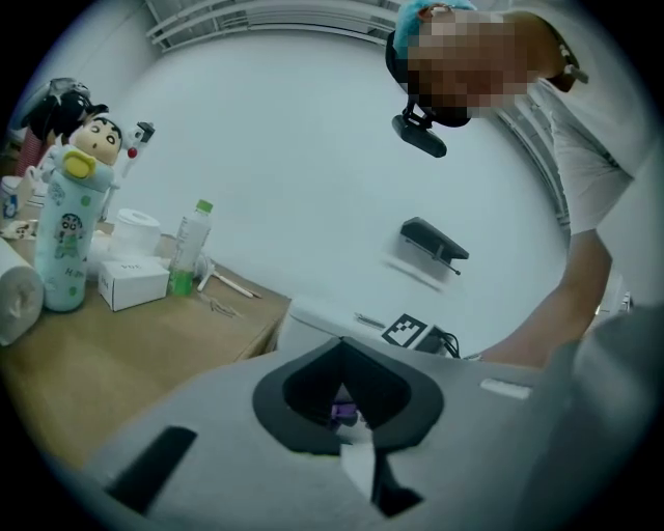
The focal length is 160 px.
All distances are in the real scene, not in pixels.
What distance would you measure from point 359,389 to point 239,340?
21.6 cm

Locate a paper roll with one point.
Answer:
[16, 301]

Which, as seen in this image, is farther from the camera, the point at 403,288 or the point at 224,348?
the point at 403,288

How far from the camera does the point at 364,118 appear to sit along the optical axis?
576 millimetres

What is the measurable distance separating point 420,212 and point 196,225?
72.3 centimetres

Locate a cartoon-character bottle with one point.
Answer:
(73,224)

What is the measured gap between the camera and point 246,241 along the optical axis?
20.35 inches

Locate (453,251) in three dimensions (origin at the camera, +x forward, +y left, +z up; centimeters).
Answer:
(52.7, -45.3, 3.6)

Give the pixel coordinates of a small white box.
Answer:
(133, 282)

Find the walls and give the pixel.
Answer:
(311, 135)

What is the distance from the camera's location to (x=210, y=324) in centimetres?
21.0

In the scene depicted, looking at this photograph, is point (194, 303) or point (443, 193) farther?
point (443, 193)

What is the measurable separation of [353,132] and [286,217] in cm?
47.9

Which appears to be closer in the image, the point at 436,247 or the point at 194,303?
the point at 194,303

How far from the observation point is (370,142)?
57.5cm

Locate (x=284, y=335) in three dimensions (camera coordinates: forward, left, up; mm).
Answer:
(286, 105, -150)

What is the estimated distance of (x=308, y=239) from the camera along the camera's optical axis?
54.2cm

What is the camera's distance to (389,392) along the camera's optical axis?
62mm

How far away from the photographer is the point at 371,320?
1.178 ft

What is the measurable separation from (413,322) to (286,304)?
0.379 metres

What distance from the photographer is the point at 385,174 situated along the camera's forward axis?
0.578 m
